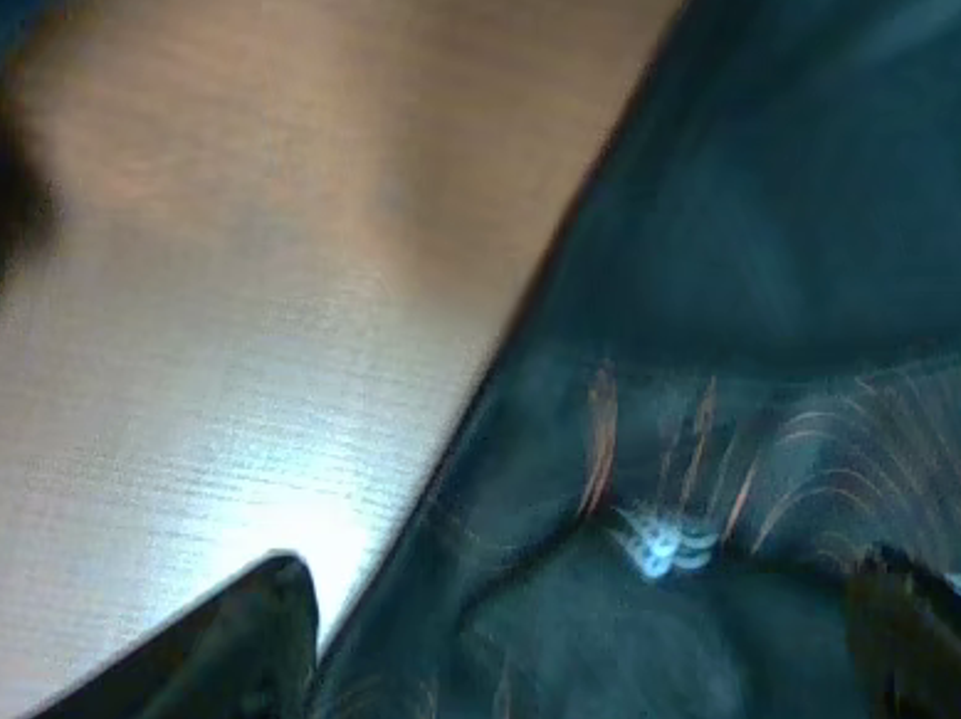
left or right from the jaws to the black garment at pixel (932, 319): Right
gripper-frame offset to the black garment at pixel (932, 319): Right by 10.0 cm, then down by 3.2 cm, then forward by 13.5 cm
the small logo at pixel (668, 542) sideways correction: Right by 2.4 cm
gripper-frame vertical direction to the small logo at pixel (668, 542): Down
